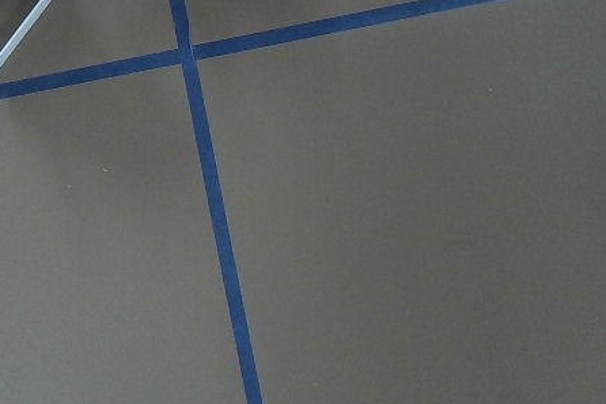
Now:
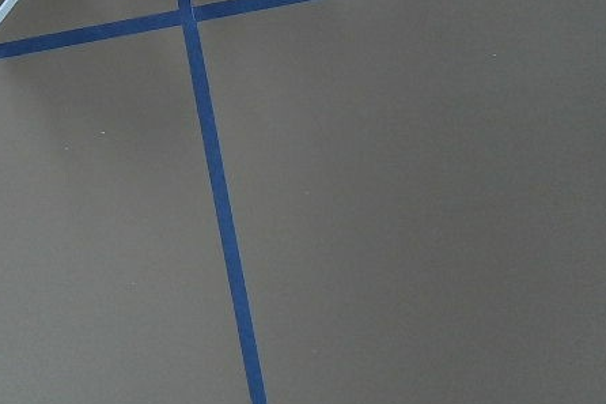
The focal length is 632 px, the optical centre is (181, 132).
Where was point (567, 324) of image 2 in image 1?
[567, 355]
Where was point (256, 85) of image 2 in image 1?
[255, 121]
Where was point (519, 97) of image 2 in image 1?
[516, 131]
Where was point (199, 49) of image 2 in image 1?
[198, 87]
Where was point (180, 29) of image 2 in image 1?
[179, 67]
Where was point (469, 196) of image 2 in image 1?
[468, 229]
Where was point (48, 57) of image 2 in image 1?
[50, 97]
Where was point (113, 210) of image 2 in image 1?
[115, 246]
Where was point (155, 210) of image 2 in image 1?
[157, 246]
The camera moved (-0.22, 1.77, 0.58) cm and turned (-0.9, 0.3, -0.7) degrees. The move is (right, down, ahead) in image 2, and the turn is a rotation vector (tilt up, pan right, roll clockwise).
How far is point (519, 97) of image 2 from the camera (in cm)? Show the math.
Same point in image 1: (516, 131)
Lens distortion: small
Without the rotation = (516, 131) rotated by (0.9, -0.3, 0.7) degrees = (512, 125)
Parallax in y = 125 - 97 = 28 px
Pixels from centre = 125 - 132 = -7 px
Depth = (focal length * move down - pixels from centre * move ahead) / parallax = (632 * 1.77 - (-7) * 0.58) / 28 = (1118.64 - (-4.06)) / 28 = 1122.7 / 28 = 40.1 cm
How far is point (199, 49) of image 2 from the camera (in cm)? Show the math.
Same point in image 1: (198, 87)
Lens distortion: small
Without the rotation = (198, 87) rotated by (0.9, -0.3, 0.7) degrees = (195, 77)
Parallax in y = 77 - 49 = 28 px
Pixels from centre = 77 - 132 = -55 px
Depth = (focal length * move down - pixels from centre * move ahead) / parallax = (632 * 1.77 - (-55) * 0.58) / 28 = (1118.64 - (-31.9)) / 28 = 1150.54 / 28 = 41.1 cm
